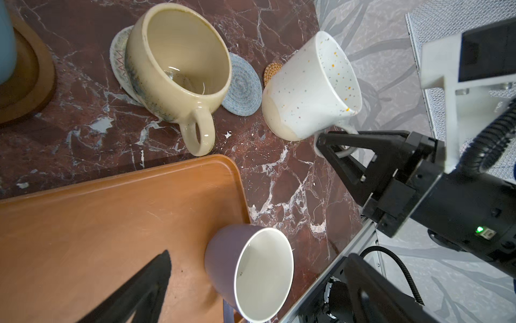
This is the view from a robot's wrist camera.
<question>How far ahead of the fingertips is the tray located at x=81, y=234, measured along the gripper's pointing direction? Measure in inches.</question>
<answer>2.6 inches.</answer>
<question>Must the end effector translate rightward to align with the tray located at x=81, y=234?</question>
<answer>No.</answer>
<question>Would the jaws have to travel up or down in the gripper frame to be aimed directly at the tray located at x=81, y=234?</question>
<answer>Down.</answer>
